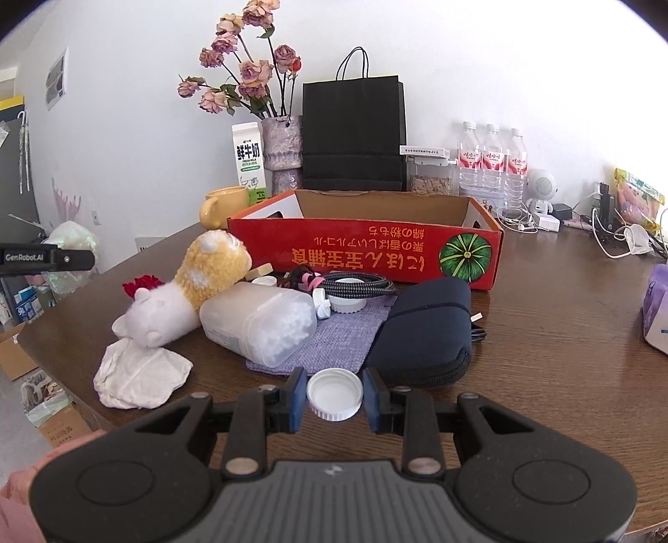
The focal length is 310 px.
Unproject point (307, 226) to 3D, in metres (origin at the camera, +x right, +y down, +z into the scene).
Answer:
(-0.031, -0.084, 0.339)

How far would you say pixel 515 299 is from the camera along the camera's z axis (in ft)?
1.029

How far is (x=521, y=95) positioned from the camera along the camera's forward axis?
0.553 metres

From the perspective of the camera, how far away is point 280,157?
29.13 inches

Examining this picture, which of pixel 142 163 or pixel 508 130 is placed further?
pixel 142 163

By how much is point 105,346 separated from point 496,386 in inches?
14.79

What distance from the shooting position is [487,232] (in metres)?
0.290

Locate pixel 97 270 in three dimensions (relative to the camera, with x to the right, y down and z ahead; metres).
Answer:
(-1.484, -0.194, 1.518)

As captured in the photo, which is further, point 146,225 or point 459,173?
point 146,225

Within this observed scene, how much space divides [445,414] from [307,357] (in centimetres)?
14.9

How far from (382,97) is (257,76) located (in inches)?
11.69

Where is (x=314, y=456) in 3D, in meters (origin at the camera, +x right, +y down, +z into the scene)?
(-0.012, 0.092, 0.168)

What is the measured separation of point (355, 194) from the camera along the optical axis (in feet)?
1.728

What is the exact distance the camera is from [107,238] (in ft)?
4.429

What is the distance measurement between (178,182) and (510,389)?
4.006 ft

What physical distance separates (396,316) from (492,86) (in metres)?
0.736

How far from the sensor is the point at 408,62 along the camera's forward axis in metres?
0.612

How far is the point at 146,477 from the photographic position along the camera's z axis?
0.046 m

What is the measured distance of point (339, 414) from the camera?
123 mm

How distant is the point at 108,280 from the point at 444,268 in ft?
1.678

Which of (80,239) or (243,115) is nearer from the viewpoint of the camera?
(80,239)

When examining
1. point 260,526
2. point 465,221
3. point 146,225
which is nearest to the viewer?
point 260,526

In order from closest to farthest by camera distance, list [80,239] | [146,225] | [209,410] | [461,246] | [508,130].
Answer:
[209,410] → [80,239] → [461,246] → [508,130] → [146,225]
